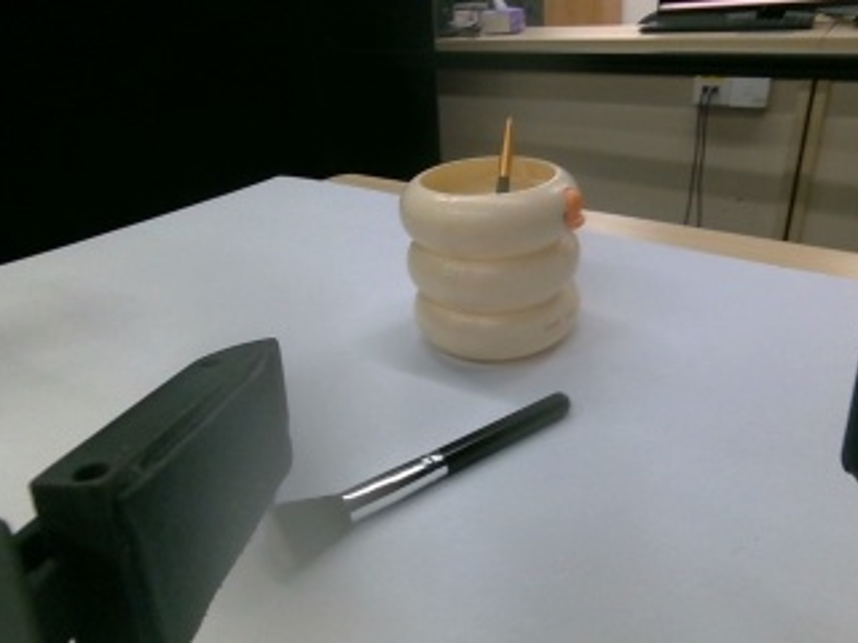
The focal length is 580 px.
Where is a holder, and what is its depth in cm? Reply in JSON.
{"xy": [492, 255], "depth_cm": 30.2}
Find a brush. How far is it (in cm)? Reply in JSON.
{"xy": [435, 467], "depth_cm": 25.3}
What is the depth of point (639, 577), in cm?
21.2
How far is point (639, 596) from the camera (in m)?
0.204
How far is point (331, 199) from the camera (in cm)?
62.6
